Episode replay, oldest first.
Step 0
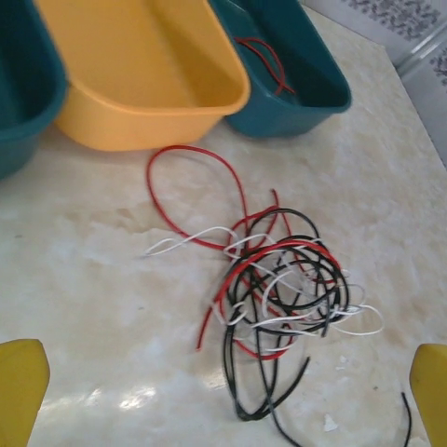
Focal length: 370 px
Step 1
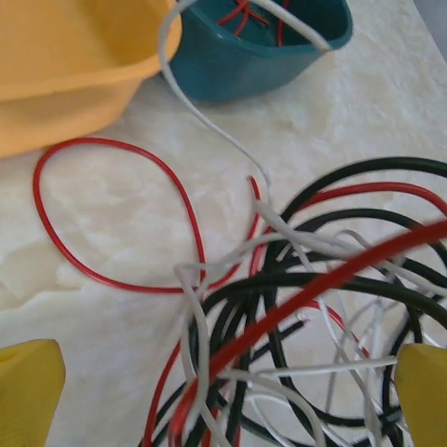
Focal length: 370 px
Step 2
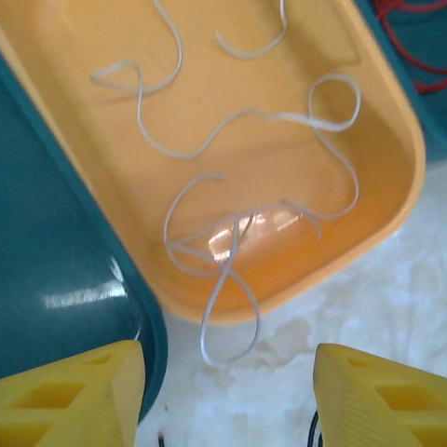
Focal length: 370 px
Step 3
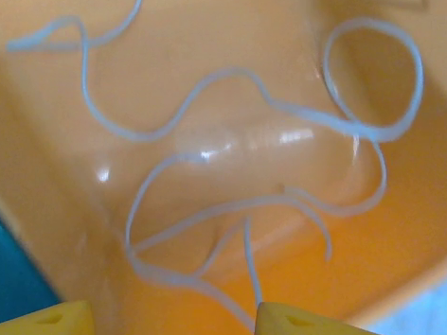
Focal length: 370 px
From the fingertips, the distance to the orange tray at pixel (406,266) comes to 9.8 centimeters.
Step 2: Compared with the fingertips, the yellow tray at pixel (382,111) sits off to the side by 8.3 centimeters to the right.
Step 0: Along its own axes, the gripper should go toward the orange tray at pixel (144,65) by 8.0 centimeters to the left and 5.7 centimeters up.
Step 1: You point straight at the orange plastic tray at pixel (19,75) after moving 11.2 centimeters to the left and 6.0 centimeters up.
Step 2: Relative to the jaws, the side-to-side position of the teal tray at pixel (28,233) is 12.2 centimeters to the left.
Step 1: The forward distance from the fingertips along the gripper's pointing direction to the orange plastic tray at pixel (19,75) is 13.8 centimeters.
